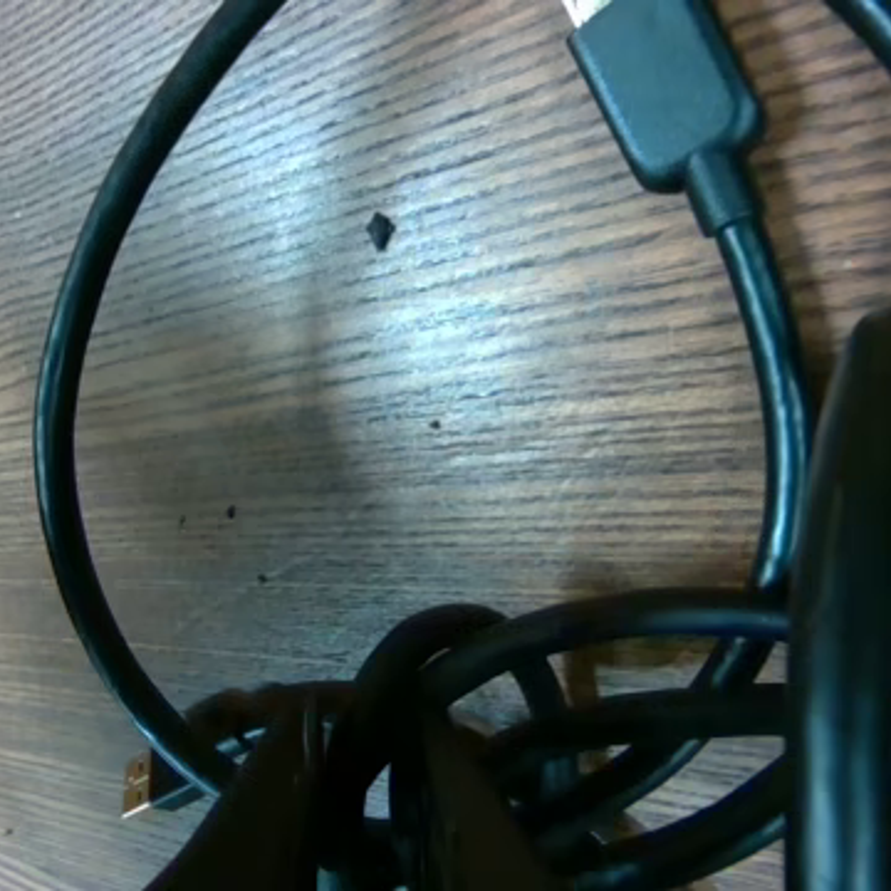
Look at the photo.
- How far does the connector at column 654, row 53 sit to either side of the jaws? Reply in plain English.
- The lateral shift required before the jaws line up with the connector at column 654, row 53 is 32 millimeters right.
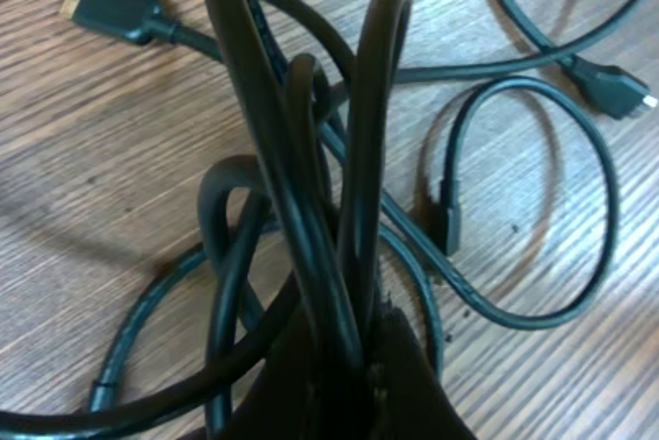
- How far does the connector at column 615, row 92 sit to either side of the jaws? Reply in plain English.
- The lateral shift required before the jaws line up with the connector at column 615, row 92 is 121 millimeters right.
